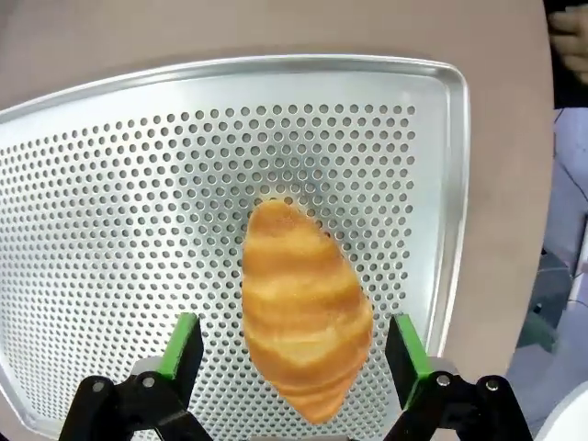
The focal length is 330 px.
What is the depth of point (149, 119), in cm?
16.4
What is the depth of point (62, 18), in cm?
14.2
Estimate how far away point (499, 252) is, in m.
0.196
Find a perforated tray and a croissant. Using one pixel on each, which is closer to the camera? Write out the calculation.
Perforated tray: pixel (135, 175), depth ≈ 17.4 cm
Croissant: pixel (307, 310), depth ≈ 14.9 cm
Compare the depths: 14.9 < 17.4
Closer: croissant
